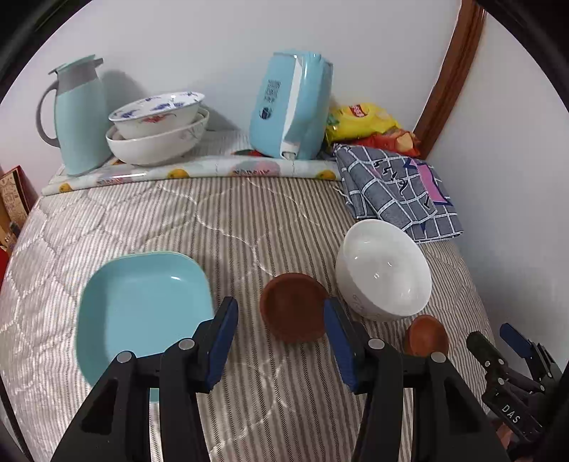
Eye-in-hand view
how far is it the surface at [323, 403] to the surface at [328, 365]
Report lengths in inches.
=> They're about 1.6 in apart.
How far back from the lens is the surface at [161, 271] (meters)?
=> Estimated at 0.201 m.
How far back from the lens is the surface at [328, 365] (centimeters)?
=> The surface at [328, 365] sits about 19.5 cm away.
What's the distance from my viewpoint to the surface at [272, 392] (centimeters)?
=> It's 17.2 cm away.
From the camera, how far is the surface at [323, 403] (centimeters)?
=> Maybe 17.0 cm.
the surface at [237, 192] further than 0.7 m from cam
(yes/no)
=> No
